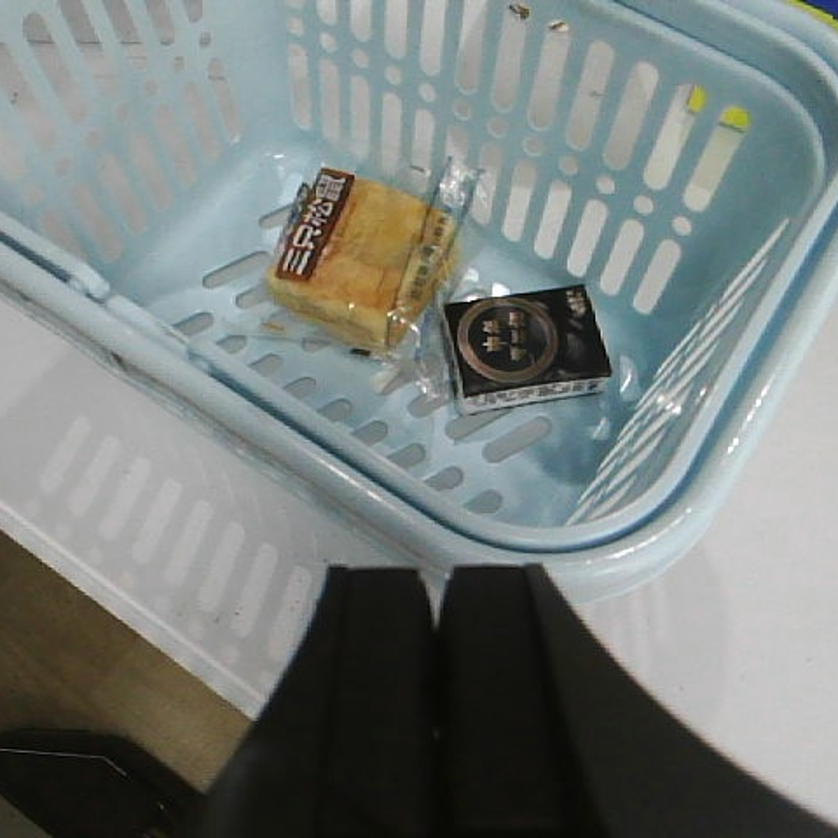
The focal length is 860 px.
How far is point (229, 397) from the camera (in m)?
0.231
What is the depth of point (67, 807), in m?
0.984
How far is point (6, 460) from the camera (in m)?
0.416
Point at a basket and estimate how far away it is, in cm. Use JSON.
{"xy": [688, 157], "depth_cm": 34.5}
